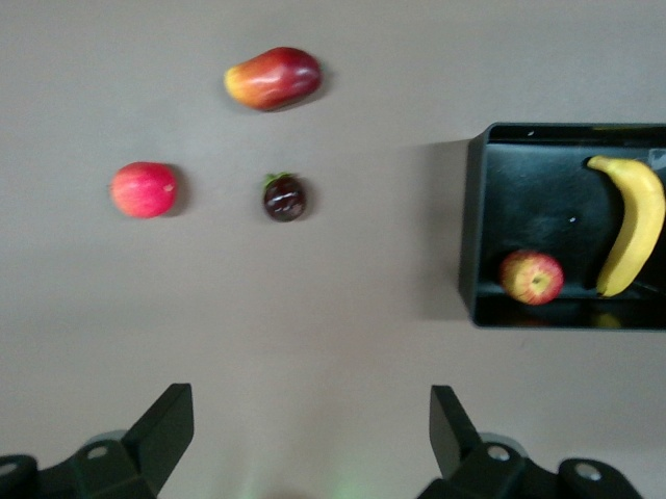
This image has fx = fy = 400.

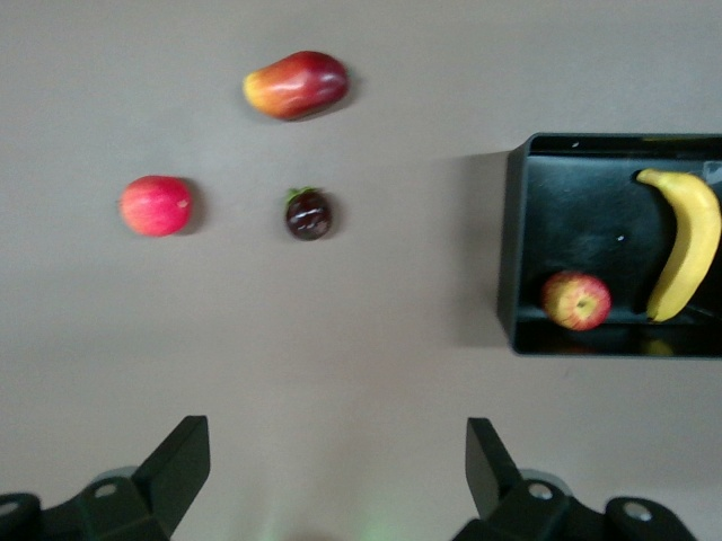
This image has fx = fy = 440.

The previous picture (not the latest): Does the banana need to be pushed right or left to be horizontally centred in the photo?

left

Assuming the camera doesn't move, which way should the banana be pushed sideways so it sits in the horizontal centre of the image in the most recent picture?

left

